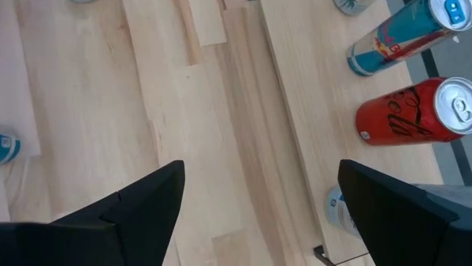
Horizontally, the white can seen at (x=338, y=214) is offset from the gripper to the right.
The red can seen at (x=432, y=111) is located 21 centimeters from the end effector's fingertips.
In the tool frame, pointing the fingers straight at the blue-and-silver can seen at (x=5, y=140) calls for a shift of 29 centimeters left and 6 centimeters down.
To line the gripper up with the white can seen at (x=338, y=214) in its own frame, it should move 10 centimeters right and 15 centimeters down.
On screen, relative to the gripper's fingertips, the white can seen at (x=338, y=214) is lower.
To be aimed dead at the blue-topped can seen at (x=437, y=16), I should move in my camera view up.
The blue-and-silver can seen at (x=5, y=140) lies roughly 34 centimeters from the fingertips.
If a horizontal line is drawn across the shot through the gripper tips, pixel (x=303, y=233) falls below it.
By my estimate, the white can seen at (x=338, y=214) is 30 centimeters from the camera.
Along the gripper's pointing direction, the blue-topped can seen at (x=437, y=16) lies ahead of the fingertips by 16 centimeters.
